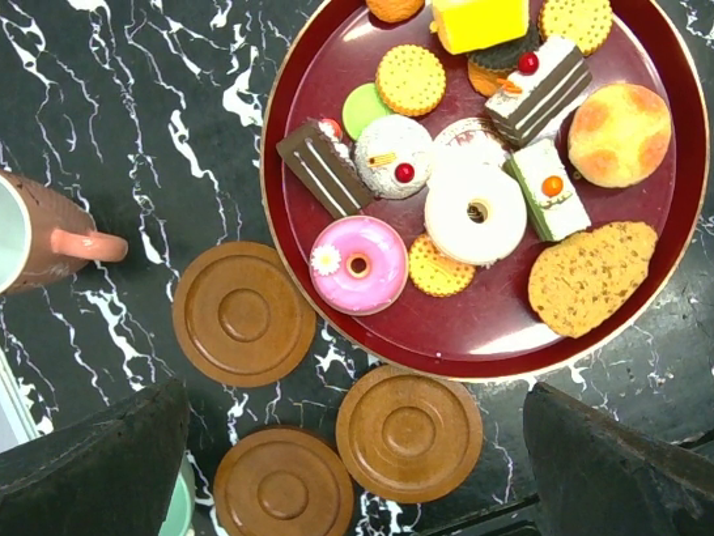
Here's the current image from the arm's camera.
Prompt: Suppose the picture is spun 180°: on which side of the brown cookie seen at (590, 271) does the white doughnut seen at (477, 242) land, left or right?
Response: right

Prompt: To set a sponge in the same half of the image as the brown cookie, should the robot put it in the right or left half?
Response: right

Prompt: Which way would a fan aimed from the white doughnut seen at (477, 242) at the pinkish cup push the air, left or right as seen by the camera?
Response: left

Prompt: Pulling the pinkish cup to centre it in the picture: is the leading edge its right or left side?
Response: right

